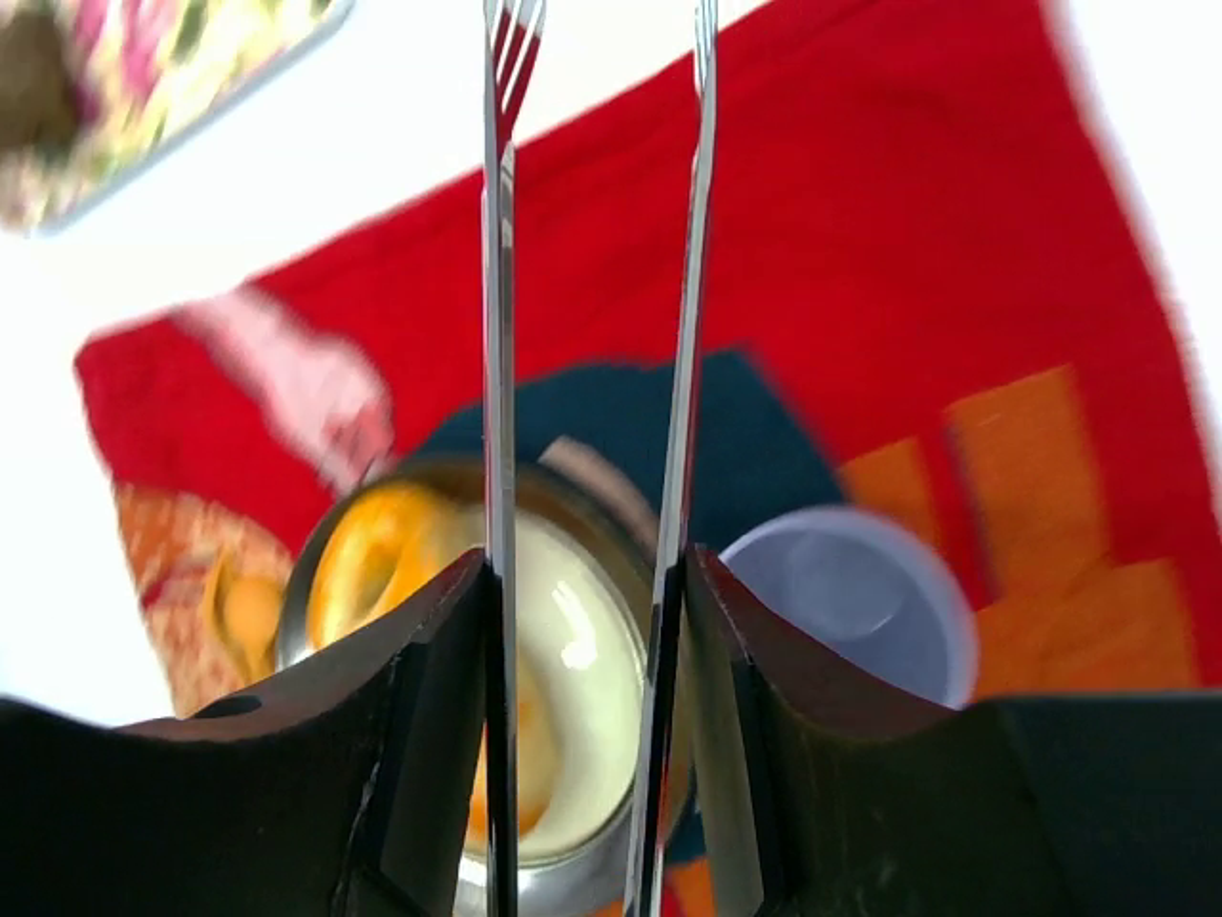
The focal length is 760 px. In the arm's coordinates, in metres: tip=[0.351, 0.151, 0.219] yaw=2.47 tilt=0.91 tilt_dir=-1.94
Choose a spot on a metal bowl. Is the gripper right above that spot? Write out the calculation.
Metal bowl: at (579, 879)
Spot straight below the gripper: (758, 500)
Gap right in the image ≈ -0.080 m
Gap up in the image ≈ -0.172 m
Image right, in the arm's axes = (cos(yaw), sin(yaw)) = (cos(2.47), sin(2.47)) = (-0.783, 0.622)
Image up, in the arm's axes = (-sin(yaw), cos(yaw)) = (-0.622, -0.783)
Move = gap right · image right + gap up · image up = -0.080 · (-0.783, 0.622) + (-0.172) · (-0.622, -0.783) = (0.170, 0.085) m
New position = tip + move = (0.351, 0.151) + (0.170, 0.085) = (0.521, 0.236) m
Distance to move = √(0.170² + 0.085²) = 0.190 m
Lined up (within 0.02 m)? 0.190 ≥ 0.02, so no
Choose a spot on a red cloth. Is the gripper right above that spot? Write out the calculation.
Red cloth: at (923, 239)
Spot straight below the gripper: (758, 500)
Gap right in the image ≈ 0.065 m
Gap up in the image ≈ 0.103 m
Image right, in the arm's axes = (cos(yaw), sin(yaw)) = (cos(2.47), sin(2.47)) = (-0.783, 0.622)
Image up, in the arm's axes = (-sin(yaw), cos(yaw)) = (-0.622, -0.783)
Move = gap right · image right + gap up · image up = 0.065 · (-0.783, 0.622) + 0.103 · (-0.622, -0.783) = (-0.115, -0.040) m
New position = tip + move = (0.351, 0.151) + (-0.115, -0.040) = (0.236, 0.111) m
Distance to move = √((-0.115)² + (-0.040)²) = 0.122 m
Lined up (within 0.02 m)? 0.122 ≥ 0.02, so no
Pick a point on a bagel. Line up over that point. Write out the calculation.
Bagel: at (392, 543)
Spot straight below the gripper: (758, 500)
Gap right in the image ≈ -0.151 m
Gap up in the image ≈ -0.018 m
Image right, in the arm's axes = (cos(yaw), sin(yaw)) = (cos(2.47), sin(2.47)) = (-0.783, 0.622)
Image up, in the arm's axes = (-sin(yaw), cos(yaw)) = (-0.622, -0.783)
Move = gap right · image right + gap up · image up = -0.151 · (-0.783, 0.622) + (-0.018) · (-0.622, -0.783) = (0.129, -0.080) m
New position = tip + move = (0.351, 0.151) + (0.129, -0.080) = (0.480, 0.071) m
Distance to move = √(0.129² + (-0.080)²) = 0.152 m
Lined up before moving (within 0.02 m)? 0.152 ≥ 0.02, so no
